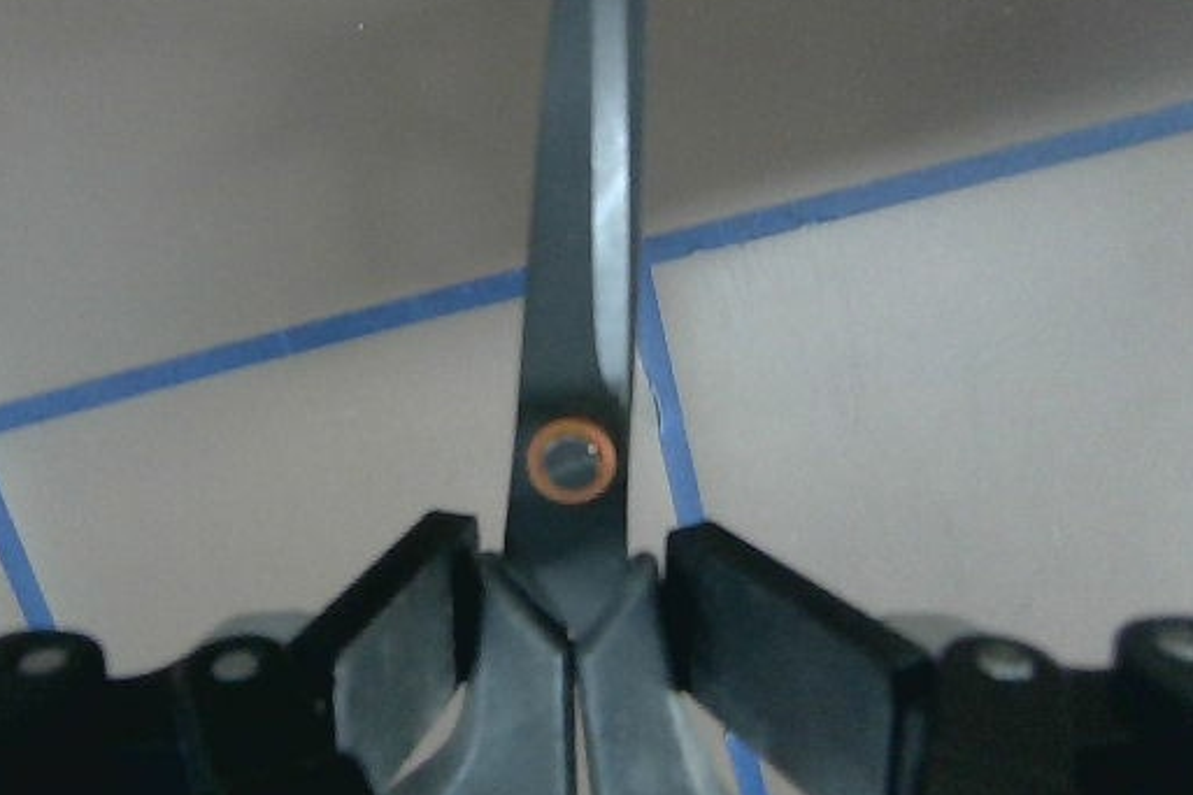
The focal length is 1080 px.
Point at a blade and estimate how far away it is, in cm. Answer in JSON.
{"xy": [563, 514], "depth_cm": 13.8}
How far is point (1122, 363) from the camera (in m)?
0.368
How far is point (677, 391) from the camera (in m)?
0.365
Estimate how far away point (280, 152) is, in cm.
34.4
